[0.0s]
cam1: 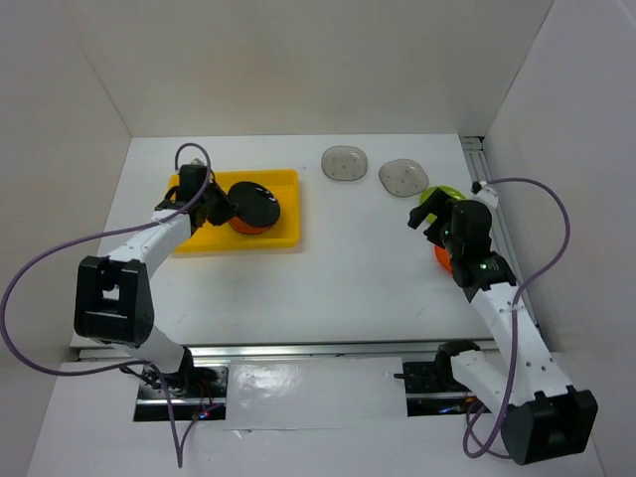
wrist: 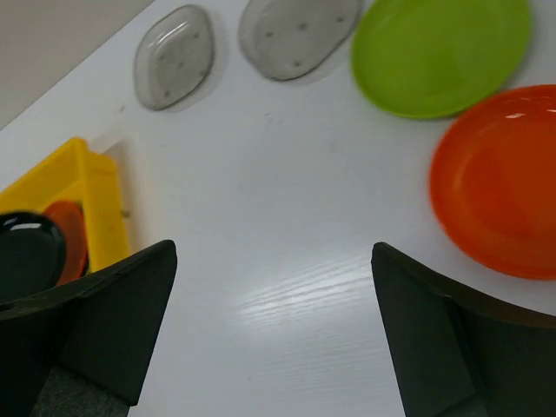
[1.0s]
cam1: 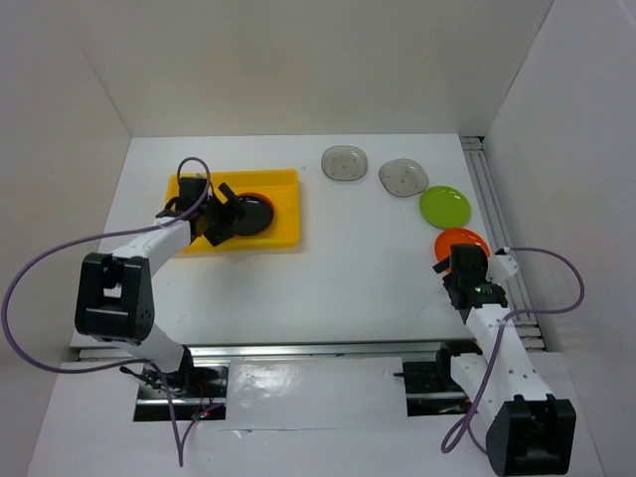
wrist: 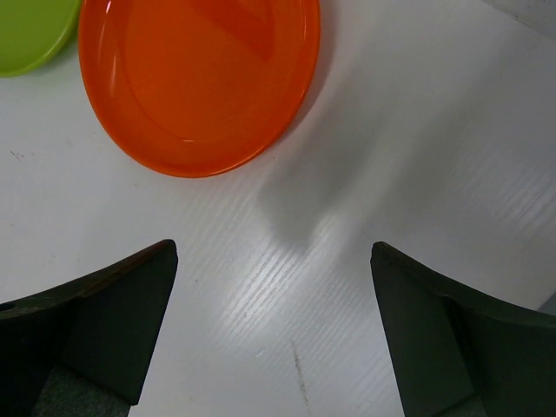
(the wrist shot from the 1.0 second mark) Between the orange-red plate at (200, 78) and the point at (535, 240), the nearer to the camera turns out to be the point at (535, 240).
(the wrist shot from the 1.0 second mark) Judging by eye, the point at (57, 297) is 8.4 centimetres from the camera.
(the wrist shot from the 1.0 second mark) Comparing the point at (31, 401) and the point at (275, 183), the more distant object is the point at (275, 183).
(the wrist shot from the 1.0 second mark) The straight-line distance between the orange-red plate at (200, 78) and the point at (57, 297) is 15.4 centimetres.
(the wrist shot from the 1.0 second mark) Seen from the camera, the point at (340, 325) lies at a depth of 20.1 centimetres.
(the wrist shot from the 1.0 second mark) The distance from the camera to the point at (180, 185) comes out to 22.0 centimetres.
